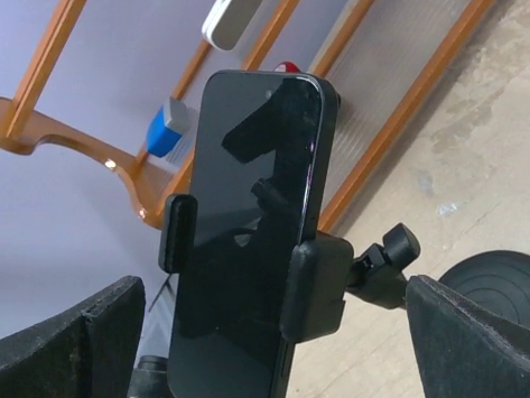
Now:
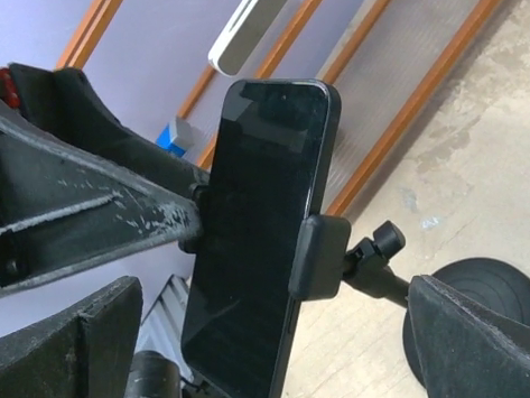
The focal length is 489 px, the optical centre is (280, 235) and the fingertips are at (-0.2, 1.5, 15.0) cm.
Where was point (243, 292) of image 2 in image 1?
[231, 323]
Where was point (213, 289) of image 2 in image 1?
[198, 315]
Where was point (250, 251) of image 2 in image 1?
[237, 276]
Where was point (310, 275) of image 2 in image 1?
[305, 312]
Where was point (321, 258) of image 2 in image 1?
[317, 290]
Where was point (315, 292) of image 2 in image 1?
[312, 330]
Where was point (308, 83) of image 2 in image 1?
[299, 77]
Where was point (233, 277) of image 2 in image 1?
[219, 303]
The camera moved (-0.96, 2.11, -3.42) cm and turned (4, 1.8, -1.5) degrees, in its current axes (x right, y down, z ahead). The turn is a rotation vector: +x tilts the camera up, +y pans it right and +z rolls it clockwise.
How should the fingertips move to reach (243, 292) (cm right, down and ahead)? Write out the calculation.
In image 1: (231, 323)
Lens distortion: small
Without the rotation = (231, 323) rotated by (-4, -1.8, 1.5) degrees = (212, 358)
Disparity in y = 358 - 292 = 66 px
Pixels from centre = 358 - 235 = 123 px
Depth = (focal length * move down - pixels from centre * move ahead) / disparity = (489 * 2.11 - 123 * (-3.42)) / 66 = (1031.79 - (-420.66)) / 66 = 1452.45 / 66 = 22.0 cm
Right of the camera = (x - centre x) * depth / focal length = (243 - 280) * 22.0 / 489 = -1.7 cm
Down from the camera = (y - centre y) * depth / focal length = (292 - 235) * 22.0 / 489 = 2.6 cm
Offset = (right, down, depth) - fingertips = (-1.7, 2.6, 22.0) - (-0.2, 1.5, 15.0) = (-1.5, 1.1, 7.0) cm
If I closed now, would that point be between the fingertips? no
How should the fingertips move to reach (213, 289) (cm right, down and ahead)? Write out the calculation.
In image 1: (198, 315)
Lens distortion: small
Without the rotation = (198, 315) rotated by (-4, -1.8, 1.5) degrees = (178, 349)
Disparity in y = 349 - 289 = 60 px
Pixels from centre = 349 - 235 = 114 px
Depth = (focal length * move down - pixels from centre * move ahead) / disparity = (489 * 2.11 - 114 * (-3.42)) / 60 = (1031.79 - (-389.88)) / 60 = 1421.67 / 60 = 23.7 cm
Right of the camera = (x - centre x) * depth / focal length = (213 - 280) * 23.7 / 489 = -3.2 cm
Down from the camera = (y - centre y) * depth / focal length = (289 - 235) * 23.7 / 489 = 2.6 cm
Offset = (right, down, depth) - fingertips = (-3.2, 2.6, 23.7) - (-0.2, 1.5, 15.0) = (-3.0, 1.1, 8.7) cm
If I closed now, would that point be between the fingertips? no
